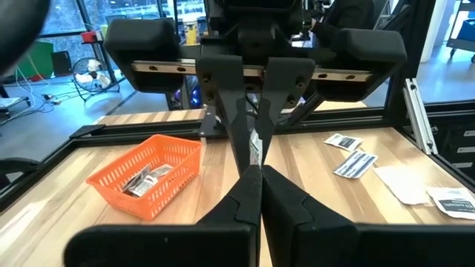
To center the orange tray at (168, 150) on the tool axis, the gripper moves 0.149 meters to the left and 0.134 meters down.
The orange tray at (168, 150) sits 0.472 meters from the camera.
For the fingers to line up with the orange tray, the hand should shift 0.149 meters to the left.
